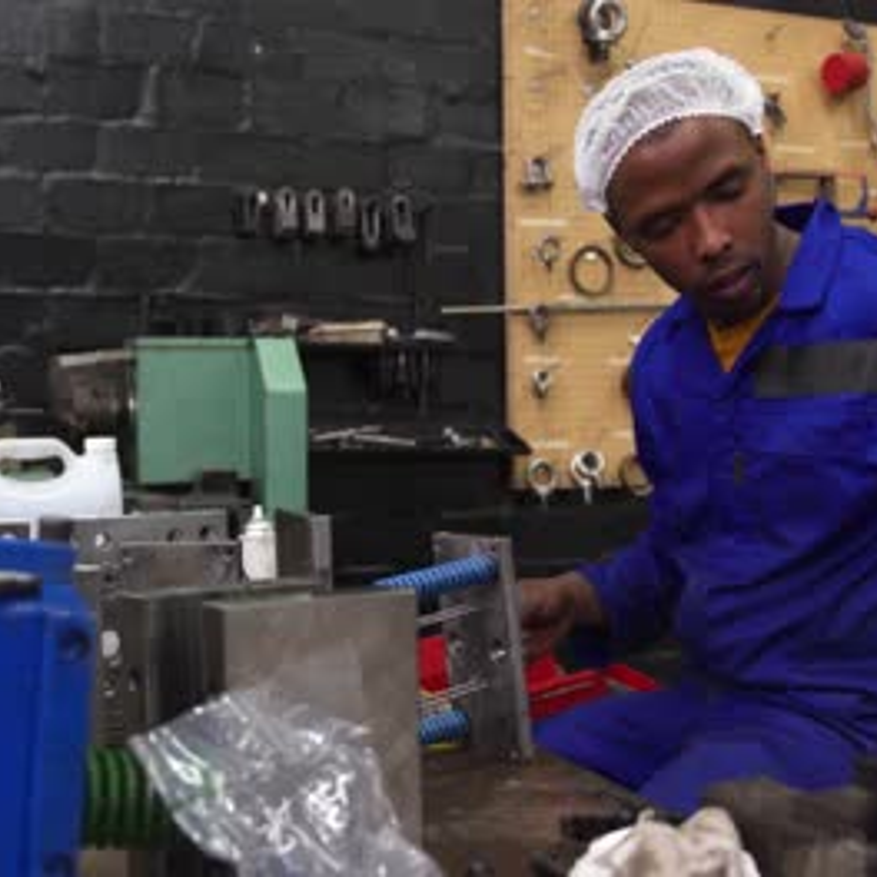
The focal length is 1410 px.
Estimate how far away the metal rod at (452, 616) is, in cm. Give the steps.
Edges: (417, 627), (478, 605)
Actual span ≈ 6.9 cm
Apparent span = √((478 - 417)² + (627 - 605)²) = 65 px
Distance = focal length · actual span / apparent span = 1410 · 6.9 / 65 = 149.7 cm
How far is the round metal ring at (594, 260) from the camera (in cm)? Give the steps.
Edges: (590, 243), (590, 298)
Actual span ≈ 12.6 cm
Apparent span = 298 - 243 = 55 px
Distance = focal length · actual span / apparent span = 1410 · 12.6 / 55 = 323.0 cm
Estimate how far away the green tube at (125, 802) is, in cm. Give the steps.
Edges: (125, 745), (125, 848)
Actual span ≈ 5.8 cm
Apparent span = 848 - 745 = 103 px
Distance = focal length · actual span / apparent span = 1410 · 5.8 / 103 = 79.4 cm
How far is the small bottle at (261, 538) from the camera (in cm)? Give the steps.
Edges: (255, 504), (261, 581)
Actual span ≈ 8.3 cm
Apparent span = √((261 - 255)² + (581 - 504)²) = 77 px
Distance = focal length · actual span / apparent span = 1410 · 8.3 / 77 = 152.0 cm
